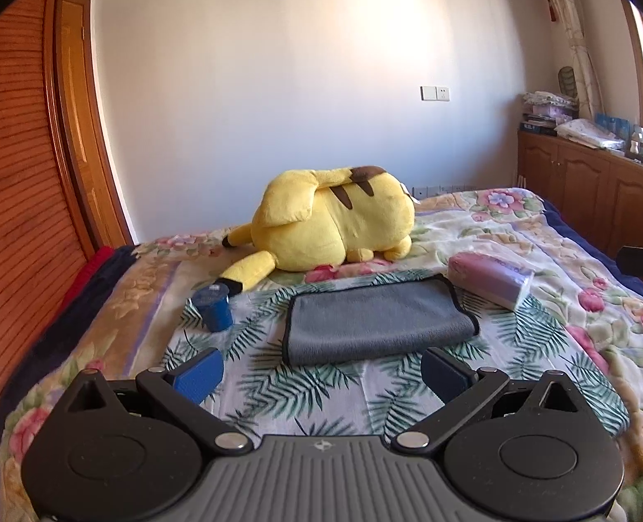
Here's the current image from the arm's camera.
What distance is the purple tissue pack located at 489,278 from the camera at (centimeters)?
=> Looks like 48.8 cm.
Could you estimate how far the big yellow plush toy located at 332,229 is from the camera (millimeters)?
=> Approximately 688 mm.
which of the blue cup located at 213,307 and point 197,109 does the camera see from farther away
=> Point 197,109 is further away.
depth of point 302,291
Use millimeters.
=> 581 mm.
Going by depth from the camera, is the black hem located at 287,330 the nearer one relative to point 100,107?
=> Yes.
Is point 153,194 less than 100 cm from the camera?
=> No.
